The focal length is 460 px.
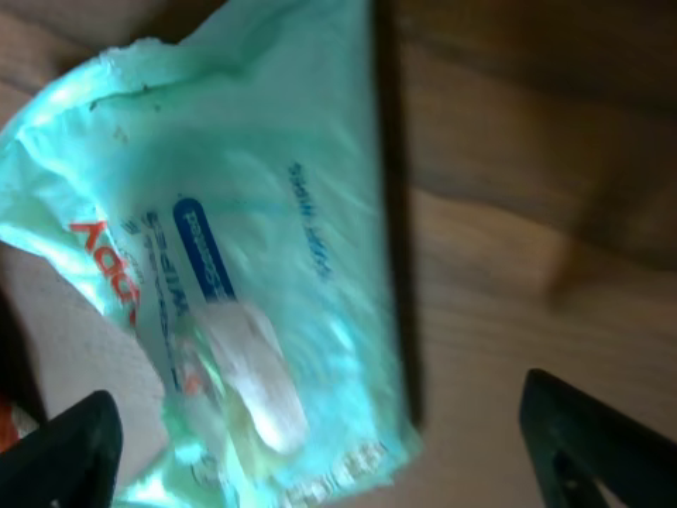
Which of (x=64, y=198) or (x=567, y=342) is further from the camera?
(x=567, y=342)

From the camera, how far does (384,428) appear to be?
10.8 cm

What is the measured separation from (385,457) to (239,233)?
65mm

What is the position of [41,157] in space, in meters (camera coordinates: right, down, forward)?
(-0.062, -0.020, 0.091)

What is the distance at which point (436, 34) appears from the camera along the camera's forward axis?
0.087m

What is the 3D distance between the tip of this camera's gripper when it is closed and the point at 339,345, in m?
0.017

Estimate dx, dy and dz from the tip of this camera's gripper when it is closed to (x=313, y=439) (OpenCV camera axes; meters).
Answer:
(0.001, 0.008, 0.010)

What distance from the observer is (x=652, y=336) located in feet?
0.398

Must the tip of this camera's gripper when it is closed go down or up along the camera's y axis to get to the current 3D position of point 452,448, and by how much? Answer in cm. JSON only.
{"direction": "down", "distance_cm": 2.8}

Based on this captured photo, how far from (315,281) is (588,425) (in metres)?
0.054

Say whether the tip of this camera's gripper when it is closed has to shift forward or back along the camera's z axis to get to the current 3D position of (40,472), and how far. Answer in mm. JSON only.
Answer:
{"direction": "back", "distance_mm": 28}

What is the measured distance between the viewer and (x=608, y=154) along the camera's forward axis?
0.097 meters

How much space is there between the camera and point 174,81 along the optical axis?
0.282ft

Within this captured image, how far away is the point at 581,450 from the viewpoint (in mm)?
78

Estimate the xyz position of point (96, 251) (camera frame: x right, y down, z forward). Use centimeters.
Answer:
(-5.4, 0.0, 9.9)

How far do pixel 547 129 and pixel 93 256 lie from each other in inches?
3.98

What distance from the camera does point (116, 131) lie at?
3.44 inches

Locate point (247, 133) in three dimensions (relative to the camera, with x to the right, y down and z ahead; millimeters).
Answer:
(-18, -23, 87)

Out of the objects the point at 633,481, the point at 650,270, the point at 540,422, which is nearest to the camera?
the point at 633,481

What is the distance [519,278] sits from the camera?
11.4 centimetres

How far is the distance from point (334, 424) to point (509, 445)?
0.071 m

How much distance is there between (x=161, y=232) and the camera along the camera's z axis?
3.54 inches

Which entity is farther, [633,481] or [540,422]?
[540,422]

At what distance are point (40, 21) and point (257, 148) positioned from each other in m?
0.053

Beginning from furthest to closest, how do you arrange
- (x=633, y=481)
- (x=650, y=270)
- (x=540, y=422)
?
(x=650, y=270) → (x=540, y=422) → (x=633, y=481)

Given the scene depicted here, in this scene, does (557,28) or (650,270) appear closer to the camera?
(557,28)
